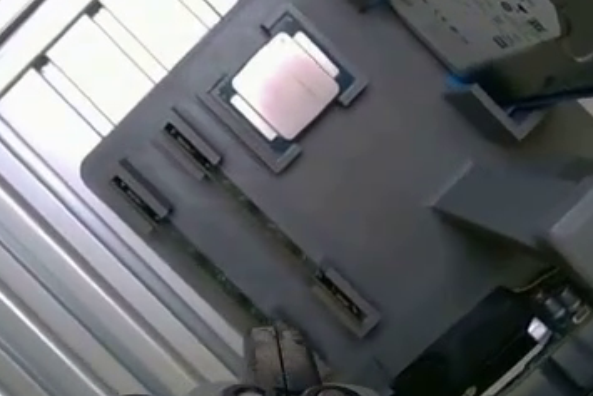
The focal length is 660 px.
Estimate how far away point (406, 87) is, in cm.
33.5
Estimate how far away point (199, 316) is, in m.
0.349
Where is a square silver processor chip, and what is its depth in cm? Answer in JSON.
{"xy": [286, 82], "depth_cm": 32.2}
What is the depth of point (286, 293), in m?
0.340
